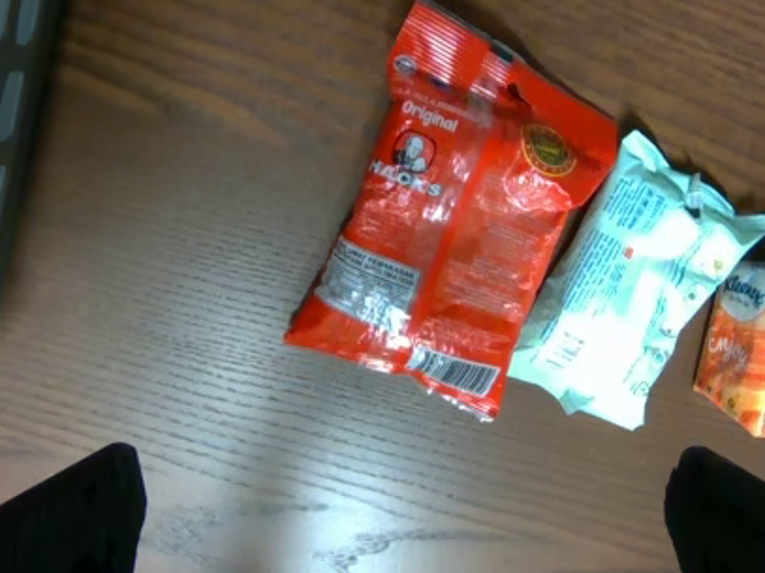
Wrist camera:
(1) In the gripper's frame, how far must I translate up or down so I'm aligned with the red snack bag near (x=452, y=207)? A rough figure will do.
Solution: down by 0.02 m
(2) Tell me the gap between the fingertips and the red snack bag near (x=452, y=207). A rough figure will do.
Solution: 0.18 m
